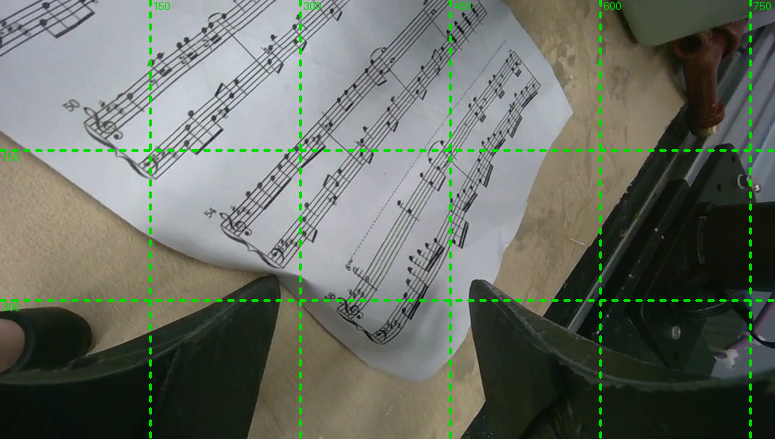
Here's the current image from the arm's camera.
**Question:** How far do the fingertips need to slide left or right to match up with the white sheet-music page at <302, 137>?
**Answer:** About 3.0 cm to the left.

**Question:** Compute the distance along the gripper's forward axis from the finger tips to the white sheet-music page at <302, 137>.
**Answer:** About 5.3 cm along the axis.

